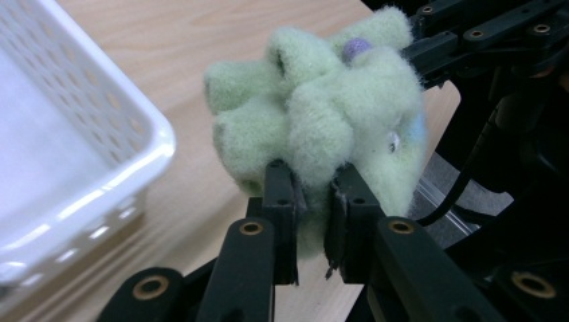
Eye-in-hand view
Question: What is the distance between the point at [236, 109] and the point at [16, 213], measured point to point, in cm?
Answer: about 13.8 cm

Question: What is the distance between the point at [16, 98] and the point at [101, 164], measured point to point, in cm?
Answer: about 6.5 cm

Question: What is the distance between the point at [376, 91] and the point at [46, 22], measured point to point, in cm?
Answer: about 13.9 cm

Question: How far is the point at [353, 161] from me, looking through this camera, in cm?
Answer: about 9.4 cm

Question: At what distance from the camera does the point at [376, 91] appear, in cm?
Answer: about 8.6 cm

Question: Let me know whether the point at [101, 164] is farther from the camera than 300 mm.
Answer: nope

